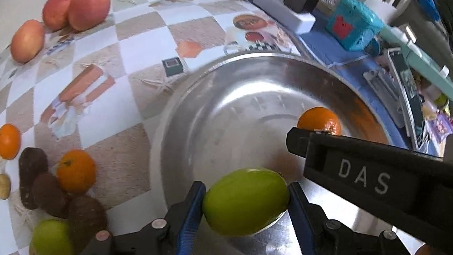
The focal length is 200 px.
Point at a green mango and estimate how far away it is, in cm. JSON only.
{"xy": [245, 202], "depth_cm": 9.6}
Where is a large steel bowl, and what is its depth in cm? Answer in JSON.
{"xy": [208, 87], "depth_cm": 16.9}
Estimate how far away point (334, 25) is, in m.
0.30
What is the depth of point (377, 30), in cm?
27.0
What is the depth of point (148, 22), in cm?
21.8
